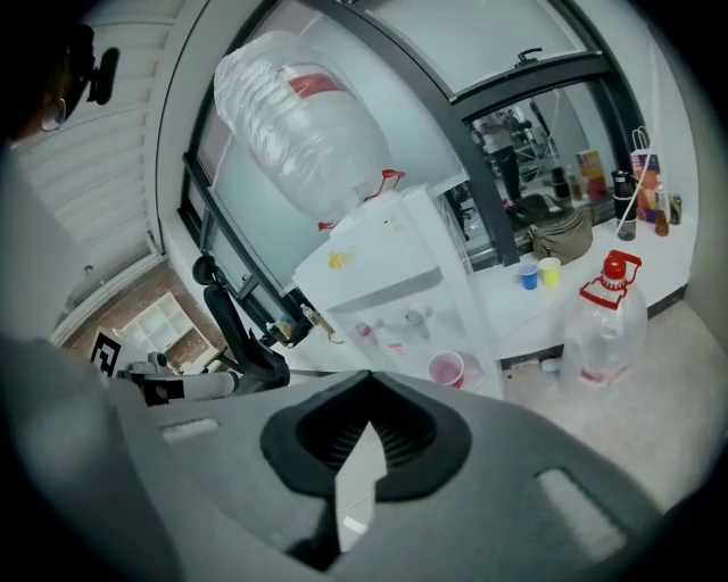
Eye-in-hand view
Q: What's the as-the-crow-flies distance from the spot at (494, 247) to the spot at (297, 318) (inches)? Roughly is fine.
A: roughly 63 in
Q: The spot at (463, 151) or the spot at (297, 318), farther from camera?
A: the spot at (297, 318)
Q: At what distance from the camera does the spot at (494, 247) appear (inches)? Roughly is fine.
A: roughly 28 in
